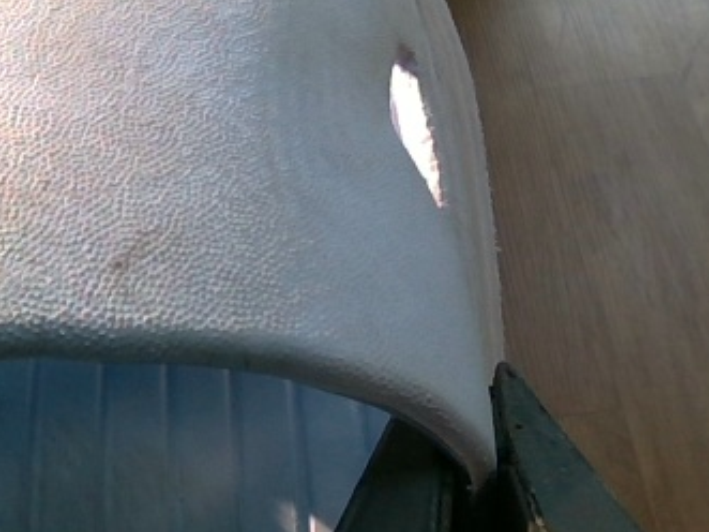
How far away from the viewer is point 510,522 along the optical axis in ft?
0.255

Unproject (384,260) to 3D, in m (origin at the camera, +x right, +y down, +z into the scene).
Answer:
(0.003, -0.001, 0.077)

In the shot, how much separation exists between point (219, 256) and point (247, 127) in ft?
0.043

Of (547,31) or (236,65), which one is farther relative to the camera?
(547,31)

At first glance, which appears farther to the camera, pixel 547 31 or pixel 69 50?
pixel 547 31

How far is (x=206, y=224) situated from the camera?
0.221ft

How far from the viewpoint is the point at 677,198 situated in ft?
2.006

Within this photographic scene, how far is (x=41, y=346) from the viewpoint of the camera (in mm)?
62

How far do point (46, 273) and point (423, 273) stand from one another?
3.4 cm

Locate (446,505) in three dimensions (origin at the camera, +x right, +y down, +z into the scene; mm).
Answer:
(8, 20, 73)

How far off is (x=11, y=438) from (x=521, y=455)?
0.274 feet

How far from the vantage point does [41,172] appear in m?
0.067

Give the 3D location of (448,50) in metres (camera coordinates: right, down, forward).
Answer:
(0.013, -0.031, 0.119)

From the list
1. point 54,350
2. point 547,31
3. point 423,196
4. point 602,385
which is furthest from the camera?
point 547,31

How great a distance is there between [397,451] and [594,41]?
2.250ft

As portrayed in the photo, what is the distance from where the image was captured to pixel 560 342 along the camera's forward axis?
0.564m

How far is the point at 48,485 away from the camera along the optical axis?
0.129 meters

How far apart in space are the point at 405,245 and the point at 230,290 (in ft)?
0.068

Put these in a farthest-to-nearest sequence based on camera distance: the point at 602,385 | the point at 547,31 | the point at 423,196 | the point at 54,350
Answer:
the point at 547,31
the point at 602,385
the point at 423,196
the point at 54,350

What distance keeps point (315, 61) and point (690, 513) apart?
49.2cm

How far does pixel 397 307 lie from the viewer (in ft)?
0.250

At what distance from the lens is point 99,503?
0.129 meters
